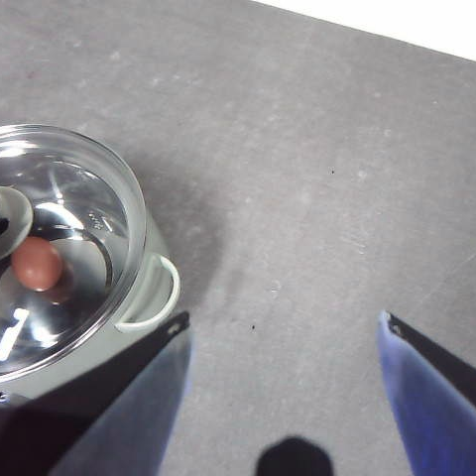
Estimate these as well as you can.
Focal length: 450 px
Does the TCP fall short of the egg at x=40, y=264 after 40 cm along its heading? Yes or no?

no

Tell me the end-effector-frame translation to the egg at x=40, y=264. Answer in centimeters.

left by 23.3 cm / down by 10.6 cm / forward by 27.3 cm

